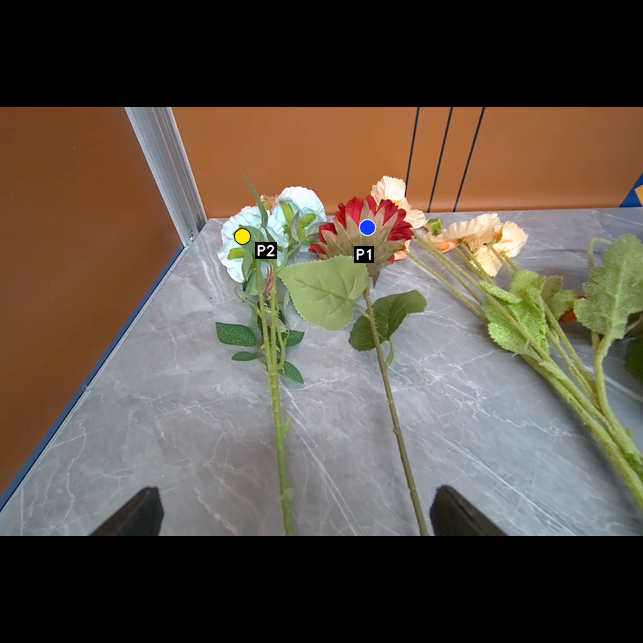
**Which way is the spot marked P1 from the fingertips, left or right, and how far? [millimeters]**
right by 62 mm

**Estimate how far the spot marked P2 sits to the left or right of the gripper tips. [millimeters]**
left by 58 mm

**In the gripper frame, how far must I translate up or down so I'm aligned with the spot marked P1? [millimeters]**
up by 57 mm

